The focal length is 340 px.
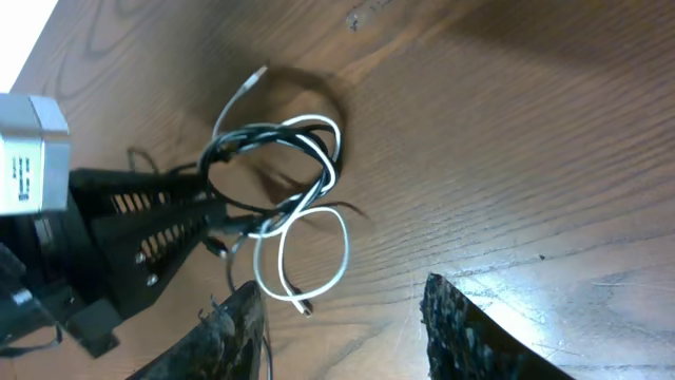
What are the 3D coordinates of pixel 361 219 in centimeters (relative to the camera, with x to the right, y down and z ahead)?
(2.2, 2.5, 27.7)

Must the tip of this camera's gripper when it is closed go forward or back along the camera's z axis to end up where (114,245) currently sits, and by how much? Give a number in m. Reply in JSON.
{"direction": "forward", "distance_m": 0.077}

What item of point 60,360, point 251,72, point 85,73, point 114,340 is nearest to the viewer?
point 114,340

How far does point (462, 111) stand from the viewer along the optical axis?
0.745ft

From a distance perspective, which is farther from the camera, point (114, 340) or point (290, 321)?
point (290, 321)

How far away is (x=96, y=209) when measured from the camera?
201 millimetres

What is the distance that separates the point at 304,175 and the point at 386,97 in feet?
0.321

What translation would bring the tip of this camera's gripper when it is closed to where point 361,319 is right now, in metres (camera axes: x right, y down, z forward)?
(0.023, 0.076, 0.194)

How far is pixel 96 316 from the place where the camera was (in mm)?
173

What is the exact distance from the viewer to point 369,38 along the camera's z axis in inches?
9.99

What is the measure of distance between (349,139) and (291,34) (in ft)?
0.344

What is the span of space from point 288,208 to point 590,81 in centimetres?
22.4

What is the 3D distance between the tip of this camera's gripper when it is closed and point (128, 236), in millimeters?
137

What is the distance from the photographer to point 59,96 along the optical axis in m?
0.516

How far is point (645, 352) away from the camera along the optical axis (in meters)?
0.193

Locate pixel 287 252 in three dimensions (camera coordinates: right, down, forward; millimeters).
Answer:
(-44, 60, 321)

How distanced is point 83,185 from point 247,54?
0.184m

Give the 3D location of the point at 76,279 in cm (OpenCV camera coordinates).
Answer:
(-12.4, 4.4, 16.3)

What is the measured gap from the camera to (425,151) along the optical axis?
243 mm

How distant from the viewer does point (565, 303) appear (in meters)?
0.210

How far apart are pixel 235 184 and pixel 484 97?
9.39 inches

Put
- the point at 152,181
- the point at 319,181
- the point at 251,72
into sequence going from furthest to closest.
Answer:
the point at 251,72, the point at 319,181, the point at 152,181

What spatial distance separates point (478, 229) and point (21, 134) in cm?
24.5

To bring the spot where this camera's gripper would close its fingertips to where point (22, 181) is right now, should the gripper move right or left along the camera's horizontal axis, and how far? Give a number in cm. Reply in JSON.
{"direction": "left", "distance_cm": 12.7}

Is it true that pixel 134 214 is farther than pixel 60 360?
No

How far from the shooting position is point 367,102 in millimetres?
261

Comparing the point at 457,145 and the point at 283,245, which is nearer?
the point at 457,145
